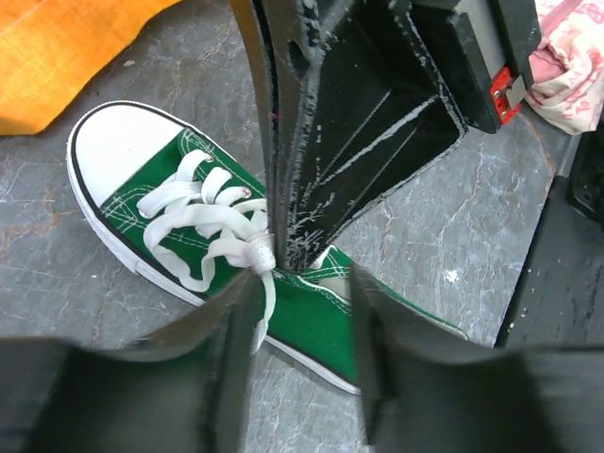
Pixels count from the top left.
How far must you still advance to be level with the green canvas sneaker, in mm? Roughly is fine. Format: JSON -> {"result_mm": 55}
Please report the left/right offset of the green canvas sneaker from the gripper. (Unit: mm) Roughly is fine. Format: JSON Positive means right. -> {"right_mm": -71}
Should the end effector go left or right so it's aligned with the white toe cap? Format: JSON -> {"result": "left"}
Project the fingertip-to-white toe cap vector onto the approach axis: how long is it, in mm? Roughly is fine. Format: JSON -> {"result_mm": 96}
